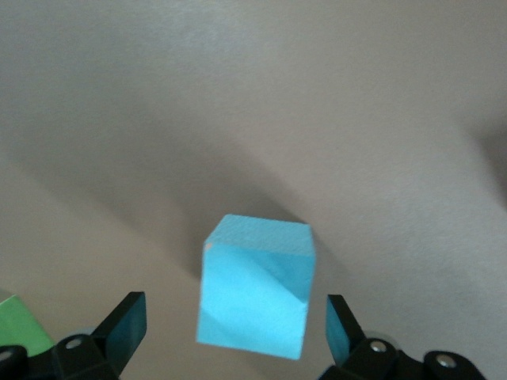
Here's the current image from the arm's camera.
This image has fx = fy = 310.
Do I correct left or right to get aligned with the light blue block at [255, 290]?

Looks like right.

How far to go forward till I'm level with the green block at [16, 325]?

Around 7.2 centimeters forward.

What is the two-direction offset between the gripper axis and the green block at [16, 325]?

Shift 17.9 centimeters to the left and 4.9 centimeters down.

